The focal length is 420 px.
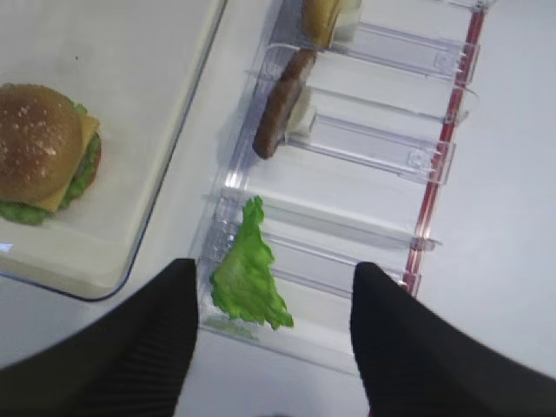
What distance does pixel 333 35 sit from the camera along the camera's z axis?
0.354 m

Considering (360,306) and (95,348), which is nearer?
(95,348)

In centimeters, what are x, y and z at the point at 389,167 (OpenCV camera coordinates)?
(9.6, -2.5, 37.3)

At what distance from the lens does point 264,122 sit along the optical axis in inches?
11.50

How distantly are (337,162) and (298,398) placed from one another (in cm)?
19.9

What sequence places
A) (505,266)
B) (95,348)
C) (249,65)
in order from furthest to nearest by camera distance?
(249,65), (505,266), (95,348)

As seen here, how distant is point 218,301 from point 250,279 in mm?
73

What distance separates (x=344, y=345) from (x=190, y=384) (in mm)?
130

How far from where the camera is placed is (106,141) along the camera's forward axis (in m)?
0.385

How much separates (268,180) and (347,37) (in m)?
0.141

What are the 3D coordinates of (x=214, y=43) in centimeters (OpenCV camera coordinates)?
(-6.1, -14.1, 39.5)

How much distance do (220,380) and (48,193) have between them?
0.199m

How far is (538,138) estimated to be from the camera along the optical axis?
37.2cm

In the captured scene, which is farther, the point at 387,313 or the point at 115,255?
the point at 115,255

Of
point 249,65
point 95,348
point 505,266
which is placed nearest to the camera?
point 95,348

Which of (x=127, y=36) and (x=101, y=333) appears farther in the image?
(x=127, y=36)

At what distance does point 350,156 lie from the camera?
1.234ft

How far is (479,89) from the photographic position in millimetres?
380

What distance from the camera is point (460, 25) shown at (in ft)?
1.280

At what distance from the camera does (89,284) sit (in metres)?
0.365

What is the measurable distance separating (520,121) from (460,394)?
14.90 inches

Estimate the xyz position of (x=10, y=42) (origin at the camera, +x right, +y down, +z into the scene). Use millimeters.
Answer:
(-256, -146, 406)

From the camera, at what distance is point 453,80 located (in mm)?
383
